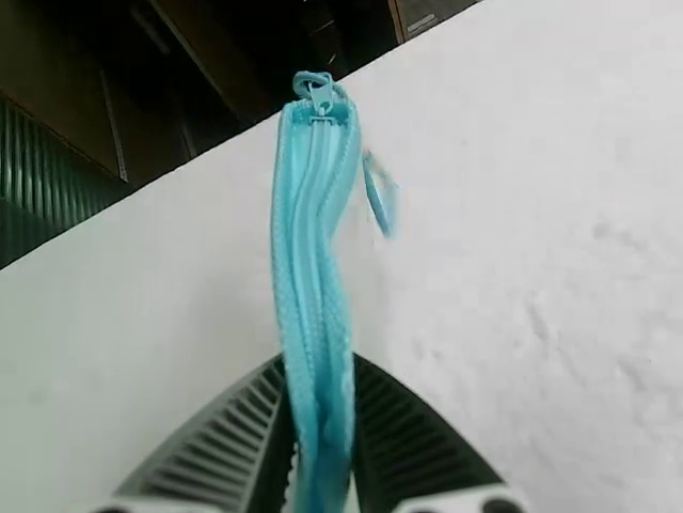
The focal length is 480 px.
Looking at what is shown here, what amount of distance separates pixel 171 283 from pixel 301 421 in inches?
12.26

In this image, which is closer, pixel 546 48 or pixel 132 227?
pixel 546 48

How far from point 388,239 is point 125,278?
23.2 centimetres

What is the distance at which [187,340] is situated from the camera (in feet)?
1.210

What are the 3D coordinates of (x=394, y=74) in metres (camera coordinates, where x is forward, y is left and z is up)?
(0.385, -0.042, 0.146)

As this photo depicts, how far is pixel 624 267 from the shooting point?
28.0cm

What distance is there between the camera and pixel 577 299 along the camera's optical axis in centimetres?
28.3

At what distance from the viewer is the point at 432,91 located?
0.366 metres

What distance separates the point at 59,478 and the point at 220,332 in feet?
0.553

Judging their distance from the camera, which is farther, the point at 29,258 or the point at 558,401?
the point at 29,258

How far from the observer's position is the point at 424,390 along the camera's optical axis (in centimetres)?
29.5

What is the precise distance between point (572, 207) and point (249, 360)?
23.8cm

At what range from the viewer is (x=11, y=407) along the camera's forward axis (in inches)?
16.17

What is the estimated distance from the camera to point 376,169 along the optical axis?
1.182 feet

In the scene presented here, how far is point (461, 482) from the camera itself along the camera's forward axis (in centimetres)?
8.5

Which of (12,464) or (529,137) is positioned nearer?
(529,137)

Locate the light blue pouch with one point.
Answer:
(312, 246)

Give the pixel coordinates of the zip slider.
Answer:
(315,95)

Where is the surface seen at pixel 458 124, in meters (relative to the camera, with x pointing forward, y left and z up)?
(0.348, -0.085, 0.096)
